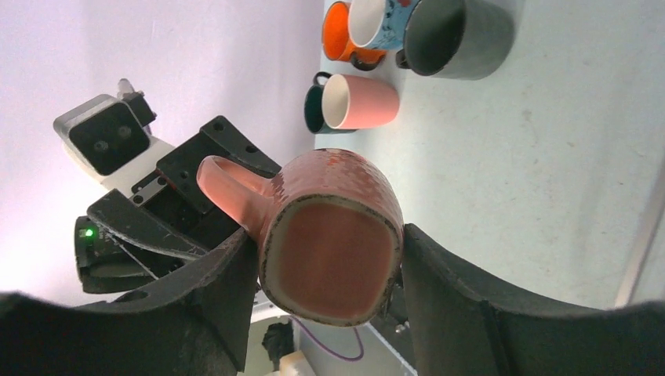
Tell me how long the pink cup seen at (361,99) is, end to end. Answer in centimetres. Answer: 12.3 centimetres
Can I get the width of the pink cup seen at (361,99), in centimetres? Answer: 7.6 centimetres
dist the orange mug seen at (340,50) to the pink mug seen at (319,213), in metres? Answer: 0.495 metres
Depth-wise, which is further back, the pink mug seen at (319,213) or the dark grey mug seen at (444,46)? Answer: The dark grey mug
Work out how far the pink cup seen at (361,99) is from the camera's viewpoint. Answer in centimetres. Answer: 49.3 centimetres
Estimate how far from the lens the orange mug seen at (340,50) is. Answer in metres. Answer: 0.546 metres
